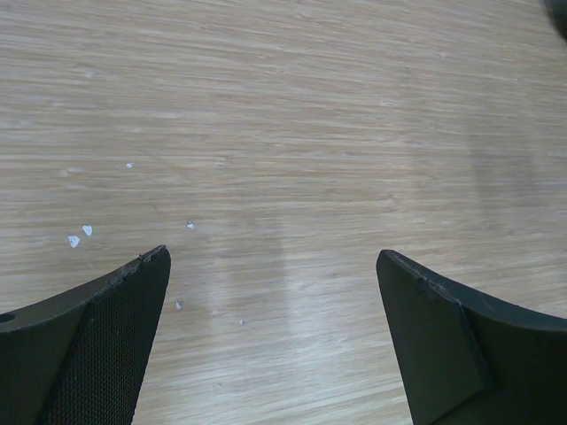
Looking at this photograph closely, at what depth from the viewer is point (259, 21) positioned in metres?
0.297

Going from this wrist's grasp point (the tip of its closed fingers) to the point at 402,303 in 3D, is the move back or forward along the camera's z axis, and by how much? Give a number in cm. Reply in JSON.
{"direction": "back", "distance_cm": 2.7}

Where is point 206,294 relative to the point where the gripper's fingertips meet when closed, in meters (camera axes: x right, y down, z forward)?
(-0.050, 0.037, 0.092)

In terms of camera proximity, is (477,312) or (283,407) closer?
(477,312)

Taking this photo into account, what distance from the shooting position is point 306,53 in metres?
0.307

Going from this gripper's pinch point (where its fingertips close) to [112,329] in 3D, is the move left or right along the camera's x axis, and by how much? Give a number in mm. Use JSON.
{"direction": "left", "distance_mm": 44}

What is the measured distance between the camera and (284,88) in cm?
29.2

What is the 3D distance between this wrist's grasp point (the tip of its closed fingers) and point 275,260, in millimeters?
113

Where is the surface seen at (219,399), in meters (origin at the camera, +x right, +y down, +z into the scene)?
(-0.044, 0.124, 0.231)

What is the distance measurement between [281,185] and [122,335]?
0.618 ft

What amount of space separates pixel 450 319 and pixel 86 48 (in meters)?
0.284

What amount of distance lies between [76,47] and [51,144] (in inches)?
2.95

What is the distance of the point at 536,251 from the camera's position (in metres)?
0.350

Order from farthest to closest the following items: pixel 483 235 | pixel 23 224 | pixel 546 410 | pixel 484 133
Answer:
1. pixel 484 133
2. pixel 483 235
3. pixel 23 224
4. pixel 546 410

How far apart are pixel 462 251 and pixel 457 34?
23.8 centimetres

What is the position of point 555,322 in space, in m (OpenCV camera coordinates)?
(0.056, 0.023, 0.072)

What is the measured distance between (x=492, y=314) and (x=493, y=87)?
386 millimetres

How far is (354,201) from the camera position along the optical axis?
0.293 metres

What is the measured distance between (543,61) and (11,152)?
0.544 metres

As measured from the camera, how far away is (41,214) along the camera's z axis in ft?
0.715

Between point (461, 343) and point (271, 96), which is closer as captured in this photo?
point (461, 343)

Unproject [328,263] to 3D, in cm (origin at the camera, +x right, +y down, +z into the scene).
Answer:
(3.5, 3.9, 27.5)

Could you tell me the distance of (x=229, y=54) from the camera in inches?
11.11

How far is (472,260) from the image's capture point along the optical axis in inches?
12.66

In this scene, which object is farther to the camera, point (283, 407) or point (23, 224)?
point (283, 407)

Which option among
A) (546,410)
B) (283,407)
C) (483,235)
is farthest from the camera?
(483,235)

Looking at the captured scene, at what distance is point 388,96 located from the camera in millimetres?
327
